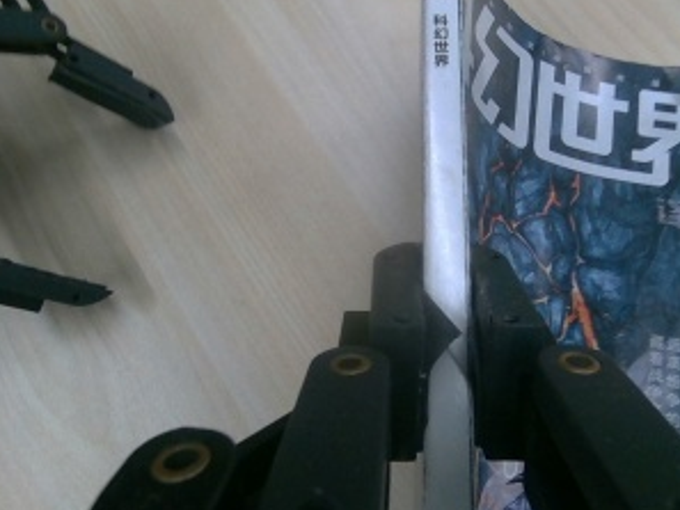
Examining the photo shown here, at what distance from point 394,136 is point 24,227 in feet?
0.507

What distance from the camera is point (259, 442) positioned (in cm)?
6.6

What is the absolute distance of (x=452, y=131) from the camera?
0.092 metres

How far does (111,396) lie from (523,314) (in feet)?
0.563

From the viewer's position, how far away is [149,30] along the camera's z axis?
8.87 inches

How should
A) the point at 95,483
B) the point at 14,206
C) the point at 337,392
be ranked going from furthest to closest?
the point at 14,206 > the point at 95,483 > the point at 337,392

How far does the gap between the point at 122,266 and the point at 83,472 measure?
77 mm

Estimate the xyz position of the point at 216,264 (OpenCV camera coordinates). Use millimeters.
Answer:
(-48, 4, 202)

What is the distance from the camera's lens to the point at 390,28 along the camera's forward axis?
214mm

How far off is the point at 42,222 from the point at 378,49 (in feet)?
0.512

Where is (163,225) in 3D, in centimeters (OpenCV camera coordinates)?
(-7.0, -1.2, 20.7)

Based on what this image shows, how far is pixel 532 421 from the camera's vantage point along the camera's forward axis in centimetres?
7.1

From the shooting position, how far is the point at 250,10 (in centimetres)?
22.2

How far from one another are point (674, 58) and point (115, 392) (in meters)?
0.265

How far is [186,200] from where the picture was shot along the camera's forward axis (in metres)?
0.209

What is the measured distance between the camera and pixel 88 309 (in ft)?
0.670

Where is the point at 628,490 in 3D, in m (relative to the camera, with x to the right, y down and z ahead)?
(0.028, 0.023, 0.045)

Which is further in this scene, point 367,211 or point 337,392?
point 367,211

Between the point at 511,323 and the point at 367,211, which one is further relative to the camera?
the point at 367,211

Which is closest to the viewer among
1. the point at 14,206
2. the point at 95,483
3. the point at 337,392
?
the point at 337,392

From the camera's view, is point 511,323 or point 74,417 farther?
point 74,417

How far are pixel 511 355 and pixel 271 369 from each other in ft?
0.430

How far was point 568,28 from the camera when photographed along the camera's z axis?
205mm
